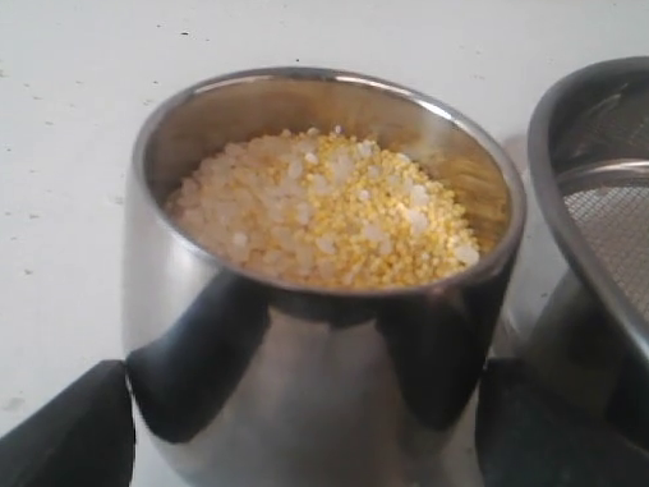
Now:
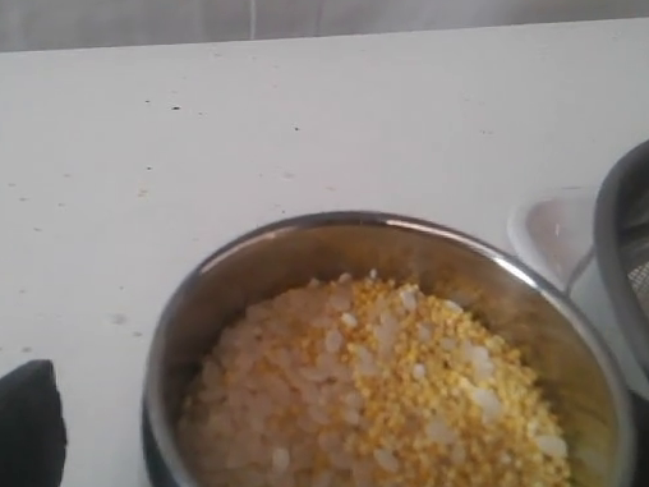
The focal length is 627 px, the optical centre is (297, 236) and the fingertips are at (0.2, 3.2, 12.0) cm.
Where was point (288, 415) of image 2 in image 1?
[250, 215]
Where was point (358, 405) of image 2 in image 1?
[309, 213]
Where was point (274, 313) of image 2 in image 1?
[248, 151]
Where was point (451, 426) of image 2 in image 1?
[383, 231]
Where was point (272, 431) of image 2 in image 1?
[236, 224]
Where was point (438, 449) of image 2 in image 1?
[370, 244]
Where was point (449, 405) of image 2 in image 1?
[384, 219]
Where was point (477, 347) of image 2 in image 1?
[417, 185]
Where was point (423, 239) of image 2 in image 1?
[377, 96]
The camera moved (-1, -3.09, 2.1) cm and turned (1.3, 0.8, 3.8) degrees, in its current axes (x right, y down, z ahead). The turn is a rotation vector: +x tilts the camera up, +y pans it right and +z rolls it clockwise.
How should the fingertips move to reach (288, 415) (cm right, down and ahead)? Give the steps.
Match in image 1: (250, 215)
Lens distortion: small
With the camera's turn undone = (250, 215) rotated by (-1.3, -0.8, -3.8) degrees = (240, 233)
Parallax in y = 233 - 415 = -182 px
Pixels from centre = 233 - 236 = -3 px
Depth = (focal length * move down - pixels from centre * move ahead) / parallax = (627 * (-3.09) - (-3) * 2.1) / (-182) = (-1937.43 - (-6.3)) / (-182) = -1931.13 / (-182) = 10.6 cm
Right of the camera = (x - centre x) * depth / focal length = (288 - 297) * 10.6 / 627 = -0.2 cm
Down from the camera = (y - centre y) * depth / focal length = (415 - 236) * 10.6 / 627 = 3.0 cm
From the fingertips = (right, down, depth) - fingertips = (-0.2, 3.0, 10.6) - (0.2, 3.2, 12.0) = (-0.4, -0.2, -1.4) cm
Would closing now pinch that exact spot? yes
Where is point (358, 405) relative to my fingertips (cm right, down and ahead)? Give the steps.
Match in image 1: (309, 213)
Lens distortion: small
With the camera's turn undone = (309, 213) rotated by (-1.3, -0.8, -3.8) degrees = (299, 227)
Parallax in y = 227 - 405 = -178 px
Pixels from centre = 227 - 236 = -9 px
Depth = (focal length * move down - pixels from centre * move ahead) / parallax = (627 * (-3.09) - (-9) * 2.1) / (-178) = (-1937.43 - (-18.9)) / (-178) = -1918.53 / (-178) = 10.8 cm
Right of the camera = (x - centre x) * depth / focal length = (358 - 297) * 10.8 / 627 = 1.1 cm
Down from the camera = (y - centre y) * depth / focal length = (405 - 236) * 10.8 / 627 = 2.9 cm
From the fingertips = (right, down, depth) - fingertips = (1.1, 2.9, 10.8) - (0.2, 3.2, 12.0) = (0.9, -0.3, -1.2) cm
Would closing now pinch that exact spot? yes
